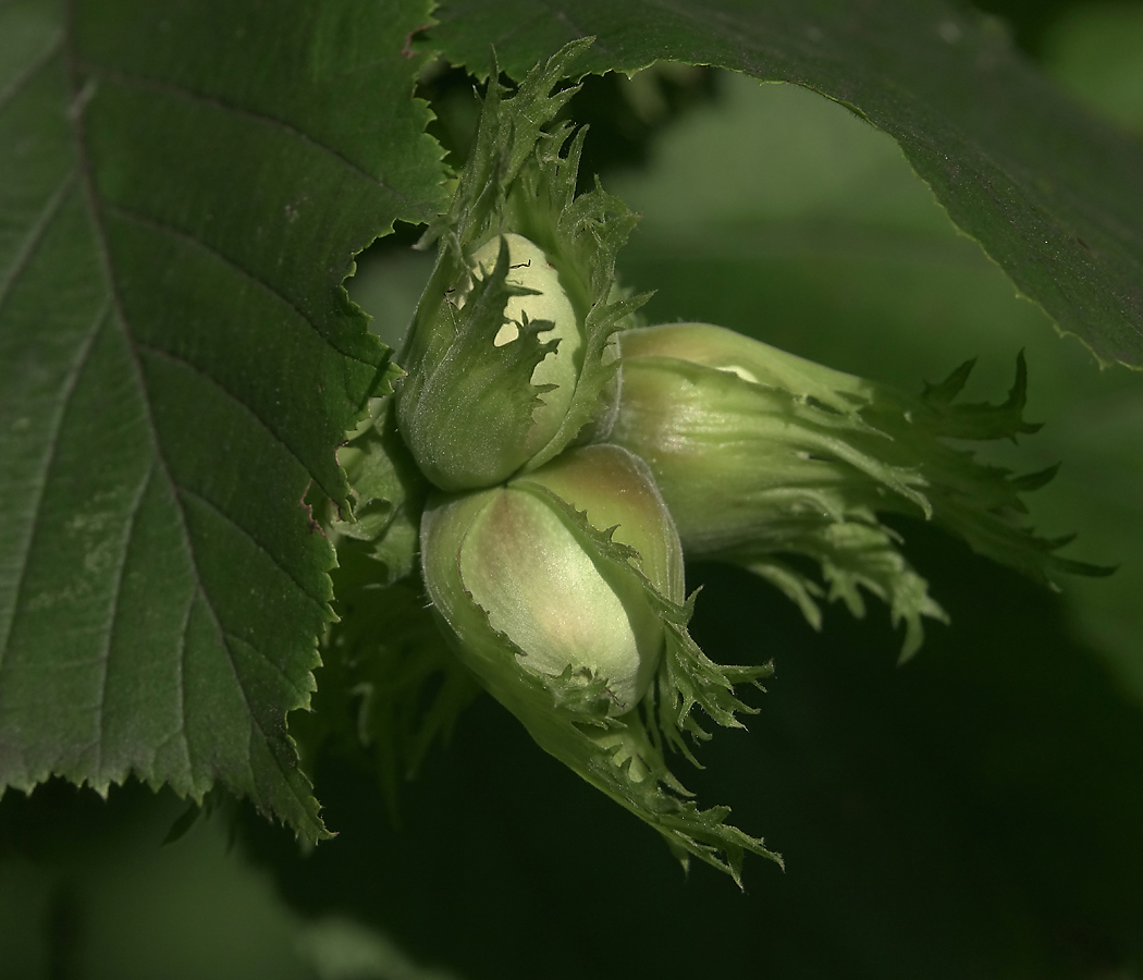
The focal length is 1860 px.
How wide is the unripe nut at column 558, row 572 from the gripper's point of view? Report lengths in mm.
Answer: 19 mm.
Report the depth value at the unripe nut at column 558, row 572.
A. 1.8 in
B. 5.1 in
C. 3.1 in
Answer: B
